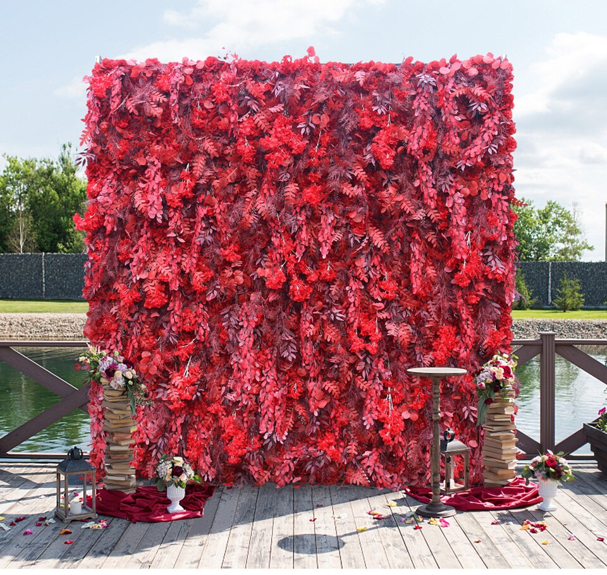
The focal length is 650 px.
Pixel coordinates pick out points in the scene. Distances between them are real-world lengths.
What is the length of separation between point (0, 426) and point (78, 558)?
5.44m

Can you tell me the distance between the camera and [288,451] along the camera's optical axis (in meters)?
4.45

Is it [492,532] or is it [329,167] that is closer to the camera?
[492,532]

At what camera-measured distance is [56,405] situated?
4.95m

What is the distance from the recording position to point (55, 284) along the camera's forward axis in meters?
23.2

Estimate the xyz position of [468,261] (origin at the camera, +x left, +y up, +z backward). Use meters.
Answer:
(-1.13, 0.18, -4.43)

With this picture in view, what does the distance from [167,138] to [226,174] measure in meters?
0.49

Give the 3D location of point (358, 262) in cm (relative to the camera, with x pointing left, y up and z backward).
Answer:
(-37, 17, -438)

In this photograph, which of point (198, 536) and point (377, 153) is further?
point (377, 153)

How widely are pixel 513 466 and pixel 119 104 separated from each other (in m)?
3.60

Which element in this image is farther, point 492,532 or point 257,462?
point 257,462

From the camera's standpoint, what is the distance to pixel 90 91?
448 centimetres

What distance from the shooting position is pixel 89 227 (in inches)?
176

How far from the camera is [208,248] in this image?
4445 mm

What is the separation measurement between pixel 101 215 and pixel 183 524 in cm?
214

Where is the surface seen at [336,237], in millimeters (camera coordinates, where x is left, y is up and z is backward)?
(-223, 333, -4367)

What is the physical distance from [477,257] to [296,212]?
1.27 metres

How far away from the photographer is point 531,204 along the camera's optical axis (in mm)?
37188

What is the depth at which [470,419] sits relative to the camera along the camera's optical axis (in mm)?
4535

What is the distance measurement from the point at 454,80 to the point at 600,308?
61.3 ft

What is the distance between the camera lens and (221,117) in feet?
14.5
